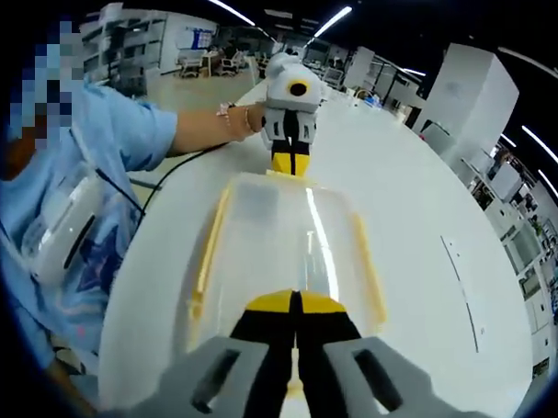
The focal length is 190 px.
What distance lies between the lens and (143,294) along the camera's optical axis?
0.160 m

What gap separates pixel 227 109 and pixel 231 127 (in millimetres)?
44

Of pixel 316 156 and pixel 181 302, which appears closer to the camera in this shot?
pixel 181 302

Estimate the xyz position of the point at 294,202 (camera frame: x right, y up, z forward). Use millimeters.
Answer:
(25, 10, 307)

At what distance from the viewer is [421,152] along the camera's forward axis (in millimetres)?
790

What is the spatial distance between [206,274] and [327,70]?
5072 mm

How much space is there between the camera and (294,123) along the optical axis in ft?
0.894

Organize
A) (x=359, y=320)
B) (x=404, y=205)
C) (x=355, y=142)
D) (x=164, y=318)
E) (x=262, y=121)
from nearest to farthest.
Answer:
(x=164, y=318), (x=359, y=320), (x=262, y=121), (x=404, y=205), (x=355, y=142)

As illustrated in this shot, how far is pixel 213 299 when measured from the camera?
180 millimetres

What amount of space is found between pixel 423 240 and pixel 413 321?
0.189 meters

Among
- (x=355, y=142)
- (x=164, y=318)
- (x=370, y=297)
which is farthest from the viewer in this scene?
(x=355, y=142)

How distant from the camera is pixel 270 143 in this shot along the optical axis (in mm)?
252

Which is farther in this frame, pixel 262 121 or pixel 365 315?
pixel 262 121

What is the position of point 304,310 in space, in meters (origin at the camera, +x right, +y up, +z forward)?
(0.012, -0.051, 0.087)

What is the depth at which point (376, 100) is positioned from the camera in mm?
1261

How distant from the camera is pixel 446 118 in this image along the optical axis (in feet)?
6.068

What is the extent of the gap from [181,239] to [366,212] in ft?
1.002

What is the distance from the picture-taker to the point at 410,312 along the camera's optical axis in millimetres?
200

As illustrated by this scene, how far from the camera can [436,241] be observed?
0.318m

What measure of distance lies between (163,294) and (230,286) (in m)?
0.079

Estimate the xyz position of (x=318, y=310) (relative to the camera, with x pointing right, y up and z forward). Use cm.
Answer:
(1.9, -5.2, 8.7)

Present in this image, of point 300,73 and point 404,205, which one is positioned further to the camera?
point 404,205

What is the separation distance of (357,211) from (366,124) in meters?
0.684
